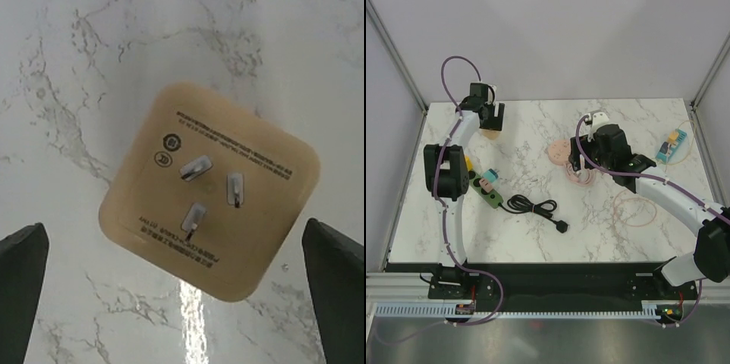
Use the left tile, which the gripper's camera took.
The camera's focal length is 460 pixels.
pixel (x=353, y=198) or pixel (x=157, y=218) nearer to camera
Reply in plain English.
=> The nearer one is pixel (x=157, y=218).
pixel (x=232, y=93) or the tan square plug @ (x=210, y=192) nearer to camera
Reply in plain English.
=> The nearer one is the tan square plug @ (x=210, y=192).
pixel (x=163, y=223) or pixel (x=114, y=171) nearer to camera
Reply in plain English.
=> The nearer one is pixel (x=163, y=223).
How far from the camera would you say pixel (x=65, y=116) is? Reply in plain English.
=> 20.6 cm.
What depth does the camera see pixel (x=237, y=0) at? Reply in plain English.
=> Close to 18.7 cm.
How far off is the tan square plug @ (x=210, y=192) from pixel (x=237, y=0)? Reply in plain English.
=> Around 9.0 cm, point to point.
